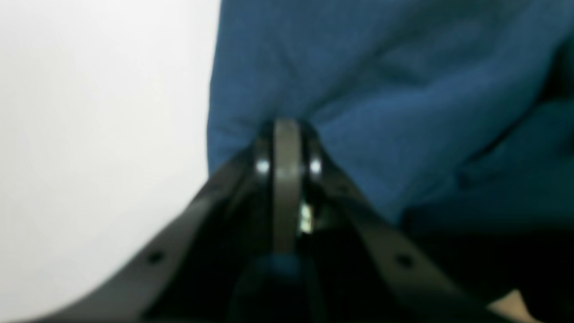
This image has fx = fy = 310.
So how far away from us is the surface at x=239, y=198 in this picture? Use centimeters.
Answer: ~8.6 cm
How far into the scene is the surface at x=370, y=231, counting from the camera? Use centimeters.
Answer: ~7.2 cm
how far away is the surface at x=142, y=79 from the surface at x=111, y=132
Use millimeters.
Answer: ~21 mm
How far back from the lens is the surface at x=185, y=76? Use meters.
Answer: ~0.108 m
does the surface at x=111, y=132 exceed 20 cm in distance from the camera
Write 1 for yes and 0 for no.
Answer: 0
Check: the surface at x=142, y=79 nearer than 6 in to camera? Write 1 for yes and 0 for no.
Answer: 1
